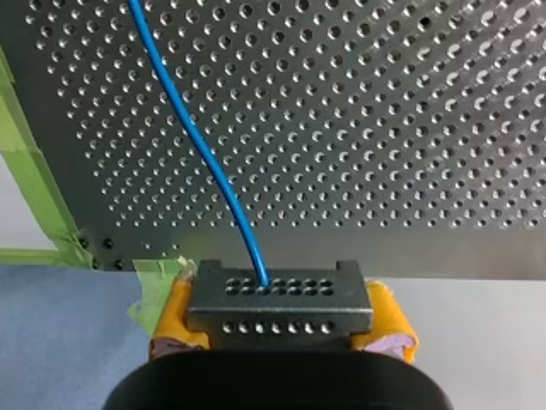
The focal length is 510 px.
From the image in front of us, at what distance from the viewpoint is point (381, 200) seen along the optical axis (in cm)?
44.1

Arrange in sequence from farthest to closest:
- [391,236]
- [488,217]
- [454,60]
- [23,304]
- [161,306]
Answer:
[23,304] → [161,306] → [391,236] → [488,217] → [454,60]

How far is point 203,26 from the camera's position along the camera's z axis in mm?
377

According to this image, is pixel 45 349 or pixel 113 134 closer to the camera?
pixel 113 134

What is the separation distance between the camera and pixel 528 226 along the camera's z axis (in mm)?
430

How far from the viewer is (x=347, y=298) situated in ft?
0.376

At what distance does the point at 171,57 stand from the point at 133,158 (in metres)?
0.107

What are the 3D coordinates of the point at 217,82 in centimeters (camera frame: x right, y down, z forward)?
(-4.3, -9.5, 40.2)

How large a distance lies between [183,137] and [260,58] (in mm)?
100

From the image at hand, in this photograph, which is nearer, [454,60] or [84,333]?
[454,60]

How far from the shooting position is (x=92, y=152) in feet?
1.532

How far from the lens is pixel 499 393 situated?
76.8cm

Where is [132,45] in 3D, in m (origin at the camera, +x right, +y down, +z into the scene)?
(-0.107, -0.121, 0.396)

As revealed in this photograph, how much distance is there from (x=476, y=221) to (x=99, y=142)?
334 millimetres

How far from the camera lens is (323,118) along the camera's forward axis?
404mm

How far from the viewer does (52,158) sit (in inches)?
18.90

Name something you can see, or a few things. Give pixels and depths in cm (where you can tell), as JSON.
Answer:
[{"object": "black connector", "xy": [280, 299], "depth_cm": 11.4}, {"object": "blue cable", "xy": [200, 146]}]

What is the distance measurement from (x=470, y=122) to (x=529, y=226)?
0.114 meters
